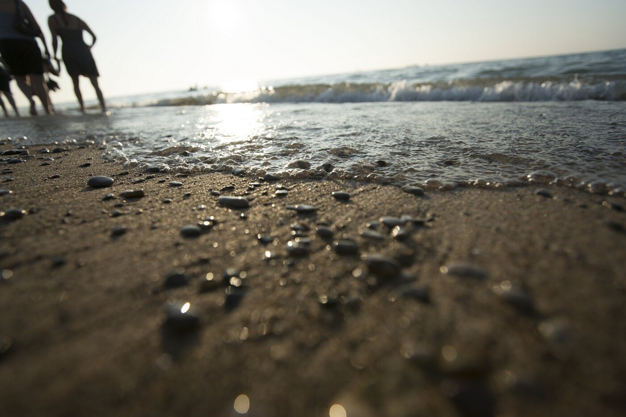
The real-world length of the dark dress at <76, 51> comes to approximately 0.9 meters.
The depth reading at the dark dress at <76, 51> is 4.7 meters.
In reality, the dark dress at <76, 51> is 0.4 meters wide.
